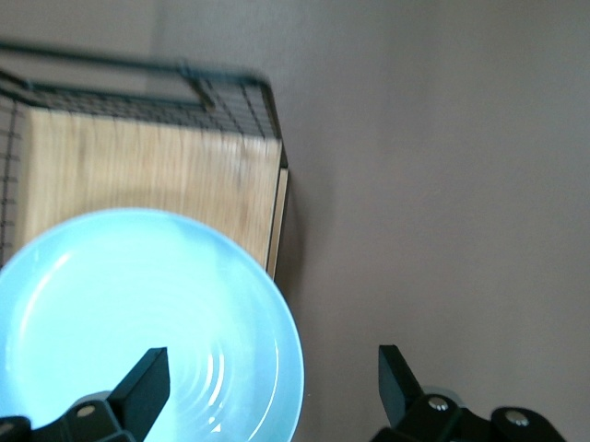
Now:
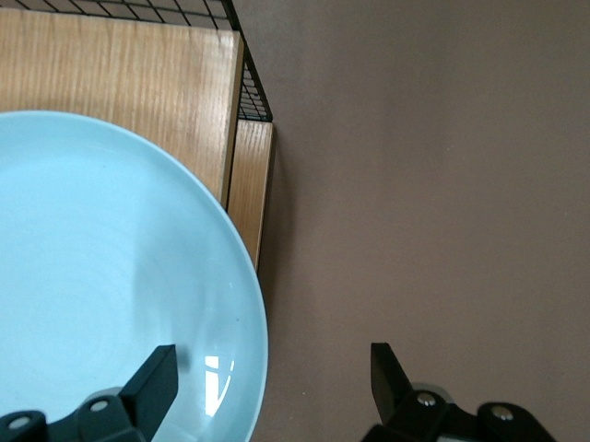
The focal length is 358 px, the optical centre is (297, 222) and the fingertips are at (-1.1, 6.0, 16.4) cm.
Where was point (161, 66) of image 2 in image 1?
[220, 165]
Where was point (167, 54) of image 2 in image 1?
[225, 155]
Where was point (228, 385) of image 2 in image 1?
[270, 404]
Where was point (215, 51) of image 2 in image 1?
[262, 153]
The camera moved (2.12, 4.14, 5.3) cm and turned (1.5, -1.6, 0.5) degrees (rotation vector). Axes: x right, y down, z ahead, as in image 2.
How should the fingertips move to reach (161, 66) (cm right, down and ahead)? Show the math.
Match in image 1: (220, 165)
Lens distortion: small
Without the rotation = (220, 165) rotated by (-1.5, 1.6, -0.5) degrees = (230, 175)
Parallax in y = 175 - 66 = 109 px
Pixels from centre = 175 - 222 = -47 px
Depth = (focal length * move down - pixels from centre * move ahead) / parallax = (358 * 4.14 - (-47) * 5.3) / 109 = (1482.12 - (-249.1)) / 109 = 1731.22 / 109 = 15.9 cm
Right of the camera = (x - centre x) * depth / focal length = (161 - 297) * 15.9 / 358 = -6.0 cm
Down from the camera = (y - centre y) * depth / focal length = (66 - 222) * 15.9 / 358 = -6.9 cm
From the fingertips = (right, down, depth) - fingertips = (-6.0, -6.9, 15.9) - (-1.1, 6.0, 16.4) = (-4.9, -12.9, -0.5) cm
Between the fingers? no
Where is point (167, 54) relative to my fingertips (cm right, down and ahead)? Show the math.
Match in image 1: (225, 155)
Lens distortion: small
Without the rotation = (225, 155) rotated by (-1.5, 1.6, -0.5) degrees = (235, 166)
Parallax in y = 166 - 54 = 112 px
Pixels from centre = 166 - 222 = -56 px
Depth = (focal length * move down - pixels from centre * move ahead) / parallax = (358 * 4.14 - (-56) * 5.3) / 112 = (1482.12 - (-296.8)) / 112 = 1778.92 / 112 = 15.9 cm
Right of the camera = (x - centre x) * depth / focal length = (167 - 297) * 15.9 / 358 = -5.8 cm
Down from the camera = (y - centre y) * depth / focal length = (54 - 222) * 15.9 / 358 = -7.5 cm
From the fingertips = (right, down, depth) - fingertips = (-5.8, -7.5, 15.9) - (-1.1, 6.0, 16.4) = (-4.7, -13.5, -0.5) cm
Between the fingers? no
